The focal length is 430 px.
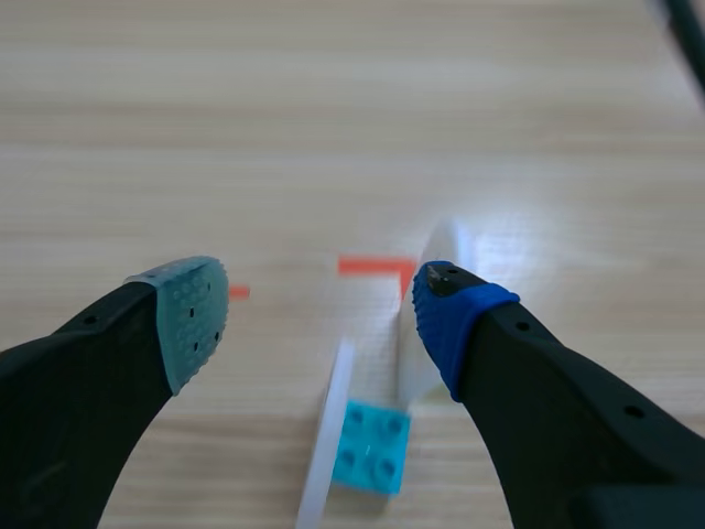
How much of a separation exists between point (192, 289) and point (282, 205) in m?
0.148

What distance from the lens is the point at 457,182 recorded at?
0.272 metres

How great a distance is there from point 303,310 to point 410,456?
0.289 feet

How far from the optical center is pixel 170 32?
0.324 m

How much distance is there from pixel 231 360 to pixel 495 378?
0.148 metres

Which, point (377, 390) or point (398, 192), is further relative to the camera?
point (398, 192)

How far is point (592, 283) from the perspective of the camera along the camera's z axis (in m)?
0.244

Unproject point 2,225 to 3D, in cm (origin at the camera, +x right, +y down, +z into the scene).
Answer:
(-20.0, -2.1, 23.9)

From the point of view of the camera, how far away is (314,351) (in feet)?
0.710

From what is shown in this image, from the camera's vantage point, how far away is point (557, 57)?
13.33 inches

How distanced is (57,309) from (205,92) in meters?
0.169

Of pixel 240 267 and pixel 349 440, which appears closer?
pixel 349 440

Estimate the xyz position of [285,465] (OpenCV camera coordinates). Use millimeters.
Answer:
(-33, 91, 191)

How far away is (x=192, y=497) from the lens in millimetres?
183

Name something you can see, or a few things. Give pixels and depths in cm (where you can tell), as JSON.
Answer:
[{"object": "brick", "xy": [375, 446], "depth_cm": 19.0}, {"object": "card", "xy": [327, 435]}]

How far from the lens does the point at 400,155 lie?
280 millimetres

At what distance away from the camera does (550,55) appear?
33.9 centimetres

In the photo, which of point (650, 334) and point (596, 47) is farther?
point (596, 47)
